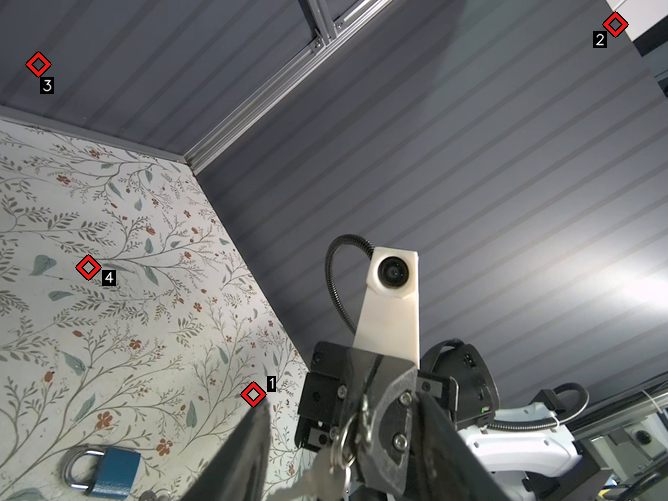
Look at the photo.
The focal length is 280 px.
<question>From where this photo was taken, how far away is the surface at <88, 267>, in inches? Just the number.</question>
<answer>14.9</answer>
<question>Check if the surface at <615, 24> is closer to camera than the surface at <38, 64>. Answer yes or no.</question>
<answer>no</answer>
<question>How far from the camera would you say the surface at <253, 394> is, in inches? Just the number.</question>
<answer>20.0</answer>
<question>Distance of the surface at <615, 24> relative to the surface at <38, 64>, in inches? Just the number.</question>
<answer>39.1</answer>
